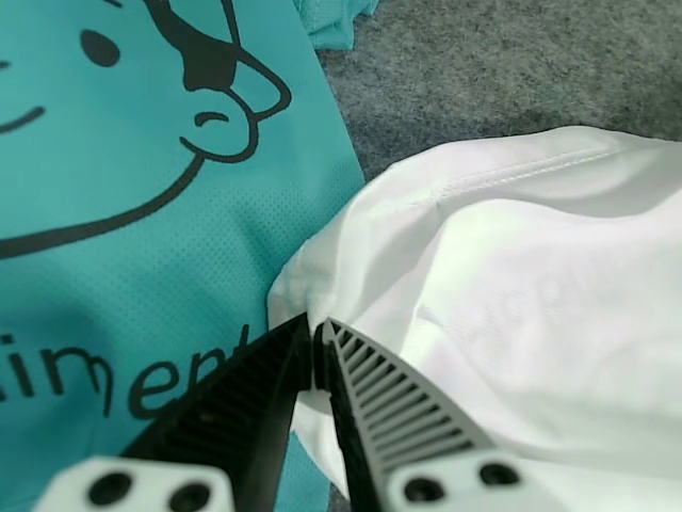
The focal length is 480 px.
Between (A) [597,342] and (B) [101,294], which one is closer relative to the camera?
(B) [101,294]

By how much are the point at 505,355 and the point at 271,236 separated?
0.286 ft

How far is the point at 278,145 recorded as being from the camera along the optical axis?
0.444 ft

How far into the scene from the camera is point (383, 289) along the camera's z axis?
14.7 centimetres

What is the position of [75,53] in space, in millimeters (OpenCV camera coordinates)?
(-55, -42, 104)

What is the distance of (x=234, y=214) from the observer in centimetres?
12.3

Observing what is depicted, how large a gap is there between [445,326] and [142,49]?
115 mm

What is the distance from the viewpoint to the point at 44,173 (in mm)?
96

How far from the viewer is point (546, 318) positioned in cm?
16.2

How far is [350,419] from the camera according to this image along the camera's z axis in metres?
0.095

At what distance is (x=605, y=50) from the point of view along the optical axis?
194 mm

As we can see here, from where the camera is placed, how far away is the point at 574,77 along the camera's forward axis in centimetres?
19.0

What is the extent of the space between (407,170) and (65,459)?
0.118 meters

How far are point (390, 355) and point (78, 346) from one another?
0.222ft

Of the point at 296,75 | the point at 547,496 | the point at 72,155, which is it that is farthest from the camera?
the point at 296,75

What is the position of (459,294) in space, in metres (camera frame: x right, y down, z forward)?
(0.041, 0.014, 0.156)

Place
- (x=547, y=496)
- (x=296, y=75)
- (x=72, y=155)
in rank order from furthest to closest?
(x=296, y=75), (x=72, y=155), (x=547, y=496)

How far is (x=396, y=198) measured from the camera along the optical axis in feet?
0.488

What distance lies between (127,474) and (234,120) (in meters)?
0.088

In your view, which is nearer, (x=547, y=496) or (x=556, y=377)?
(x=547, y=496)

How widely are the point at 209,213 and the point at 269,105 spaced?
0.126 ft

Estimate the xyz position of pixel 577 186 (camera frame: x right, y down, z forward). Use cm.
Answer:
(8.3, -2.2, 16.5)
